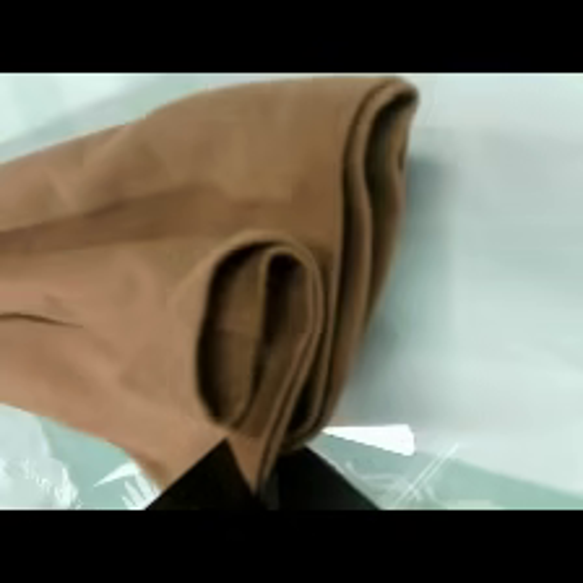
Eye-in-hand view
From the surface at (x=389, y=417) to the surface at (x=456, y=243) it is 0.075 metres.
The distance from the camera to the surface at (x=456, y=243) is 0.165 metres.
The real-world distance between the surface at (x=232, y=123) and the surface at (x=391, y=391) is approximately 0.106 metres.
